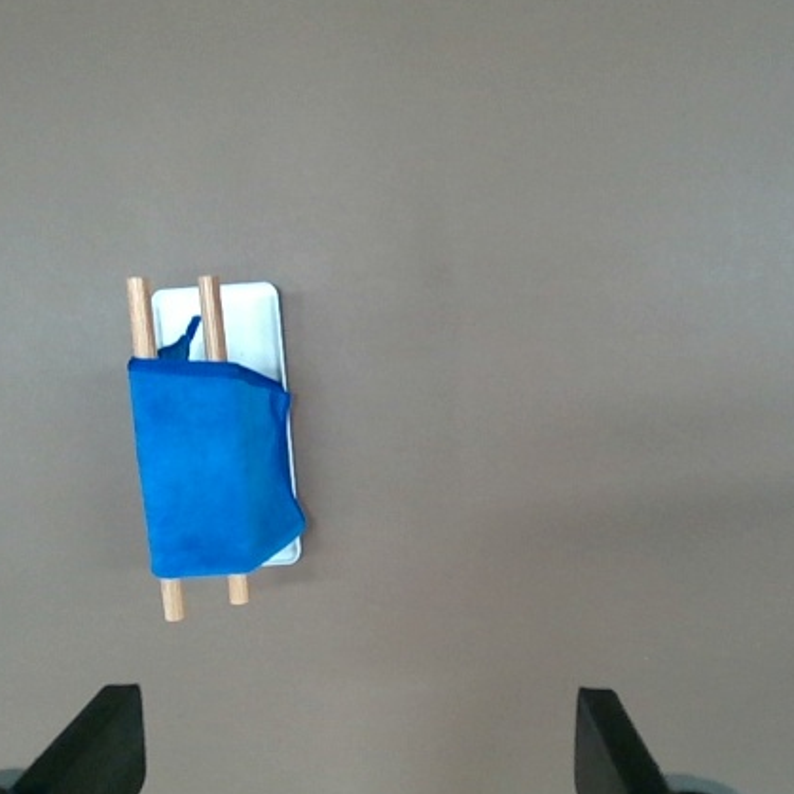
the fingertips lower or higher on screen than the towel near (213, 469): lower
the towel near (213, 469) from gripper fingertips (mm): 385
